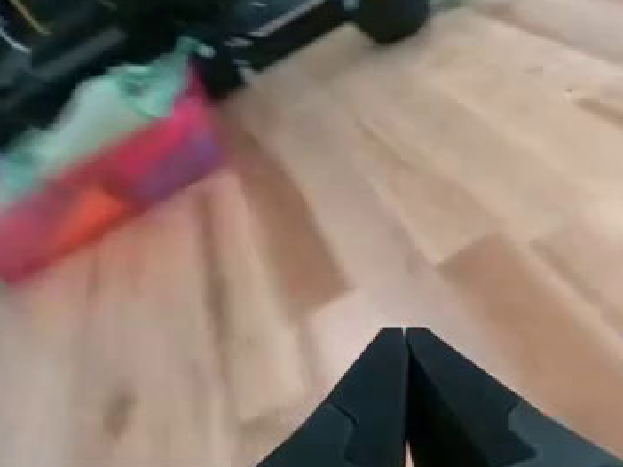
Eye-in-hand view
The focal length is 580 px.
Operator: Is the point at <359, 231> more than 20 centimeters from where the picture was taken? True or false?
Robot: true
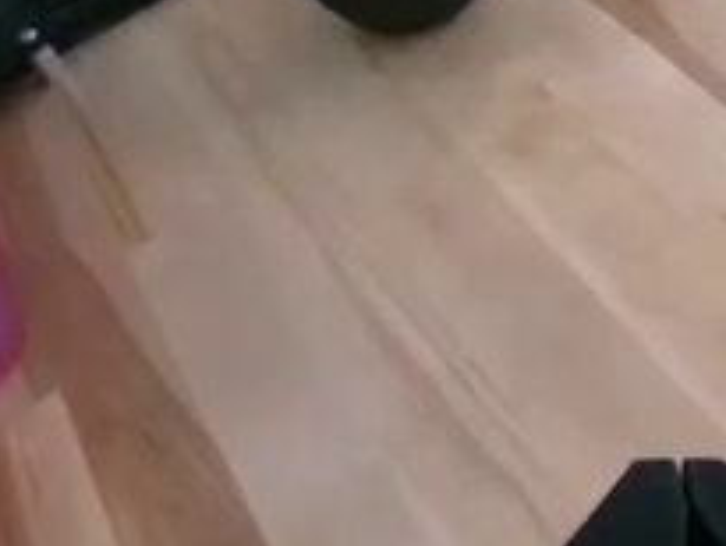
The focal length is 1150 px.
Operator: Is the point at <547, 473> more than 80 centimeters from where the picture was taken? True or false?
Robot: false
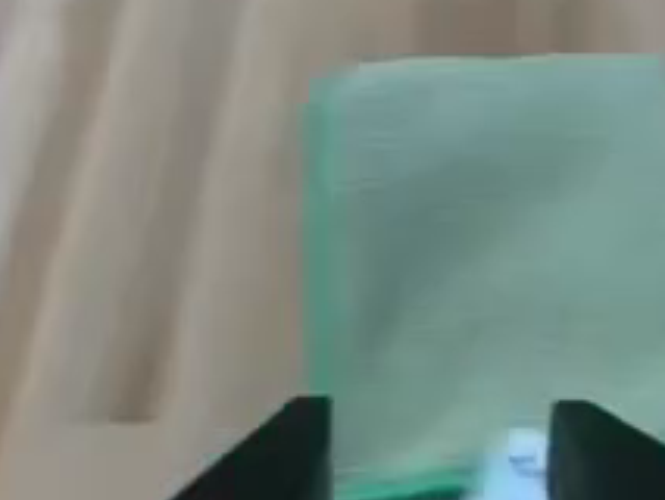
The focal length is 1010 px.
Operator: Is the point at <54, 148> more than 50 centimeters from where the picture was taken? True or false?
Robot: false
